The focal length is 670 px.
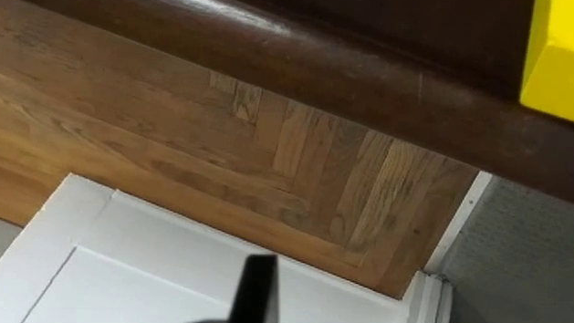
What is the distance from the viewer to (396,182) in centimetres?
133.1

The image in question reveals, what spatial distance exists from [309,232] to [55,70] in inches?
25.10

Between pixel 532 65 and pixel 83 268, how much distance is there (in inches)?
53.88

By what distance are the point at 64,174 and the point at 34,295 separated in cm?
35.1

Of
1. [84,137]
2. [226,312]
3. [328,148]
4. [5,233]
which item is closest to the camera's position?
[328,148]

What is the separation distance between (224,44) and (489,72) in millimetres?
130

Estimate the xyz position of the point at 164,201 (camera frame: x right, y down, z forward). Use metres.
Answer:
(-0.288, 0.096, 1.604)

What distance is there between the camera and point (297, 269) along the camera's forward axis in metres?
1.578

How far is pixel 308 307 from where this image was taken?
1.512 m

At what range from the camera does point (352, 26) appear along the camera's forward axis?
1.093ft

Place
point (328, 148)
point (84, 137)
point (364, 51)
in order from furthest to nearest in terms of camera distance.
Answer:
1. point (84, 137)
2. point (328, 148)
3. point (364, 51)

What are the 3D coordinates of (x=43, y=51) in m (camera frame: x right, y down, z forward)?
(-0.488, -0.219, 1.398)

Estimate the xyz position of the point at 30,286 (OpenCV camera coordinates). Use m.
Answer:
(-0.532, 0.263, 1.417)

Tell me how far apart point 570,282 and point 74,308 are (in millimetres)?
1023

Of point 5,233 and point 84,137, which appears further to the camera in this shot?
point 5,233

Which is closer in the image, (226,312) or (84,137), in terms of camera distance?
(226,312)

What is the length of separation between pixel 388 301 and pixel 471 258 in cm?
26.6

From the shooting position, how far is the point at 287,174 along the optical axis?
1.413 metres

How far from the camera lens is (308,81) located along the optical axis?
0.329 m

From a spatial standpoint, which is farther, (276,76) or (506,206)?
(506,206)

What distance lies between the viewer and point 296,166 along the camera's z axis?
1.389m

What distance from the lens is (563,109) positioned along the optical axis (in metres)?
0.230

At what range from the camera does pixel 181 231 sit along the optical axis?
1.588 metres
